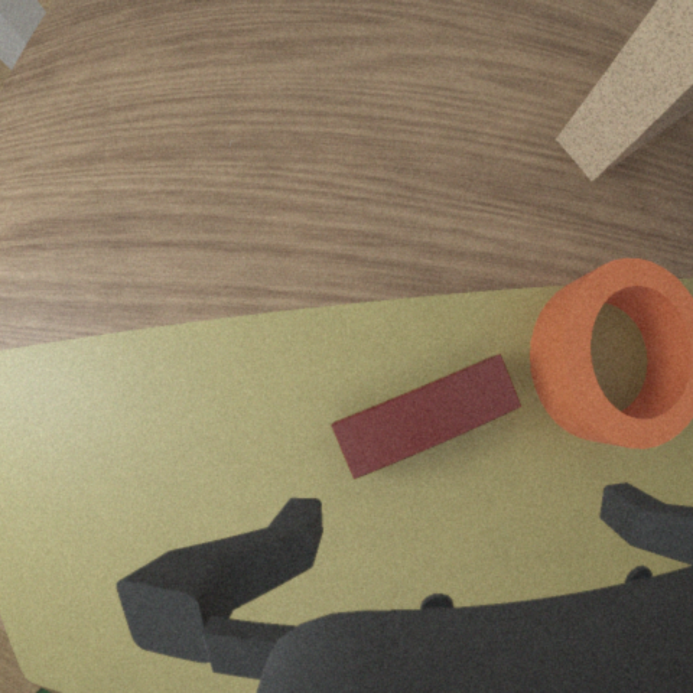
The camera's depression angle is 83 deg.
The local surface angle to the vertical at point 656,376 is 0 deg.
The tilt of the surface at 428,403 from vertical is 90 deg.
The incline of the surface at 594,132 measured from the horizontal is 90 deg.
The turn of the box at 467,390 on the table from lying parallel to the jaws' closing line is 22 deg.
